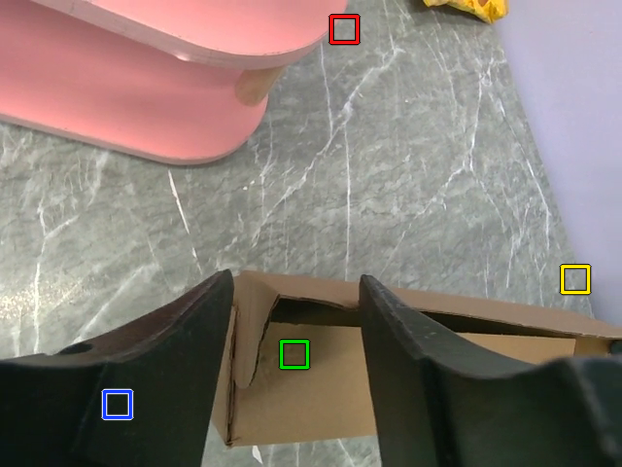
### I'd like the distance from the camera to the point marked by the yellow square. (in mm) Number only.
632

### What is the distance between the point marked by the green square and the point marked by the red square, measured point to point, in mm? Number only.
453

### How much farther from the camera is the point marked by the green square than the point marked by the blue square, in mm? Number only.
125

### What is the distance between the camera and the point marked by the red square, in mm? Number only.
495

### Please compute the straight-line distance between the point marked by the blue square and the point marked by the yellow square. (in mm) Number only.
746

